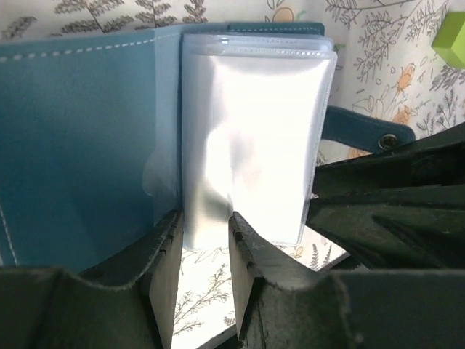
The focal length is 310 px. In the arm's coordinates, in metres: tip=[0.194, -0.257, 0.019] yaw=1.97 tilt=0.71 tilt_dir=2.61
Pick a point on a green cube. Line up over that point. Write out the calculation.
Green cube: at (459, 40)
Where the gripper would land: (203, 217)
Gap right in the picture ≈ 0.209 m
Gap up in the picture ≈ 0.071 m
Picture right, in the arm's axes = (cos(yaw), sin(yaw)) = (cos(1.97), sin(1.97)) = (-0.389, 0.921)
Picture up, in the arm's axes = (-sin(yaw), cos(yaw)) = (-0.921, -0.389)
Move = gap right × picture right + gap up × picture up = 0.209 × (-0.389, 0.921) + 0.071 × (-0.921, -0.389) = (-0.147, 0.165) m
Goal = tip + move = (0.194, -0.257) + (-0.147, 0.165) = (0.047, -0.092) m
Distance to move = √((-0.147)² + 0.165²) = 0.221 m
Already lined up (within 0.02 m)? 0.221 ≥ 0.02, so no
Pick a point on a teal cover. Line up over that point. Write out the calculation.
Teal cover: at (59, 145)
Where the gripper would land: (203, 217)
Gap right in the picture ≈ -0.055 m
Gap up in the picture ≈ 0.046 m
Picture right, in the arm's axes = (cos(yaw), sin(yaw)) = (cos(1.97), sin(1.97)) = (-0.389, 0.921)
Picture up, in the arm's axes = (-sin(yaw), cos(yaw)) = (-0.921, -0.389)
Move = gap right × picture right + gap up × picture up = -0.055 × (-0.389, 0.921) + 0.046 × (-0.921, -0.389) = (-0.021, -0.069) m
Goal = tip + move = (0.194, -0.257) + (-0.021, -0.069) = (0.173, -0.326) m
Distance to move = √((-0.021)² + (-0.069)²) = 0.072 m
Already lined up (within 0.02 m)? 0.072 ≥ 0.02, so no
